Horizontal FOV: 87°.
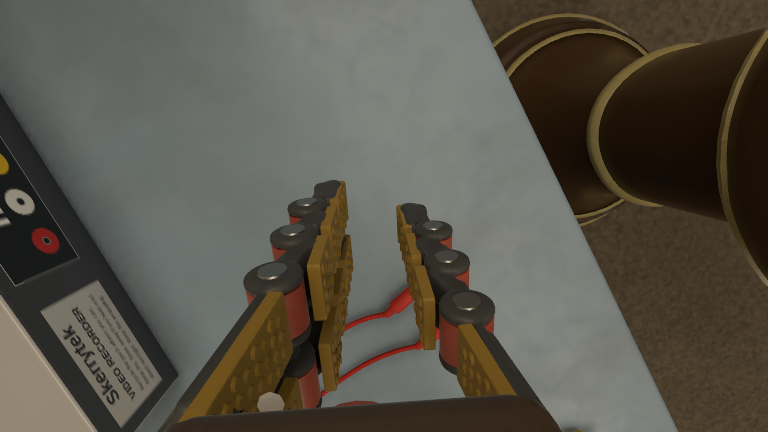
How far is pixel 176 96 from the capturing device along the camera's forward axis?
0.300m

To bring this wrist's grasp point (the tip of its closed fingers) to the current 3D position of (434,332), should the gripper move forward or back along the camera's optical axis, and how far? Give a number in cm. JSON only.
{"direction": "back", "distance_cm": 5.3}

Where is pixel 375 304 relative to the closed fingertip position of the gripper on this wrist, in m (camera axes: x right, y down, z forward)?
(-0.003, 0.063, 0.171)

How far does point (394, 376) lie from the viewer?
35.4 cm

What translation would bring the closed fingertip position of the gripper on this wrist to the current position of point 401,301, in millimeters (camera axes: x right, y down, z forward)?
(18, 58, 158)

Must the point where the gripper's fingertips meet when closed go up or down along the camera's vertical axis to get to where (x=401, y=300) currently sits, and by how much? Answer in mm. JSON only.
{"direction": "down", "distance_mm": 57}

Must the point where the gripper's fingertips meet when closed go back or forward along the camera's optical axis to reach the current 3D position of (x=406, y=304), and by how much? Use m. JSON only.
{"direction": "forward", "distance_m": 0.159}

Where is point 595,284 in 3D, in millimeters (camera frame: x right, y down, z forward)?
(179, 58, 341)

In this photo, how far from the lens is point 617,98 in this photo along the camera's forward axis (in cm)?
60.2

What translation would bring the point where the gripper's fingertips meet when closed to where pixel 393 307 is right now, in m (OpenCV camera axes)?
(0.012, 0.063, 0.159)

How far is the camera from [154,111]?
302mm

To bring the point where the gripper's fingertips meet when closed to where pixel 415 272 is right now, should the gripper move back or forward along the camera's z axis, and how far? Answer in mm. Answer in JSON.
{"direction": "back", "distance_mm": 42}

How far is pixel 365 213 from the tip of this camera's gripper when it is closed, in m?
0.155

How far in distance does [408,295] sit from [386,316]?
1.04 inches

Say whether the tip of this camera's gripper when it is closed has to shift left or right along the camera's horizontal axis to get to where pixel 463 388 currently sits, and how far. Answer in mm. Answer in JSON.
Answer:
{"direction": "right", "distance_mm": 24}

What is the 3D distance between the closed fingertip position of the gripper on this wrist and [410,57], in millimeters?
184

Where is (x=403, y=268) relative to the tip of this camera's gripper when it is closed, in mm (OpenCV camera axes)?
(20, 32, 164)

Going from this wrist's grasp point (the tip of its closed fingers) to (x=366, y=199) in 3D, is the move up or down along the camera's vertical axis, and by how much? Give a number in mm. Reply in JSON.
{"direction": "up", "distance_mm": 24}
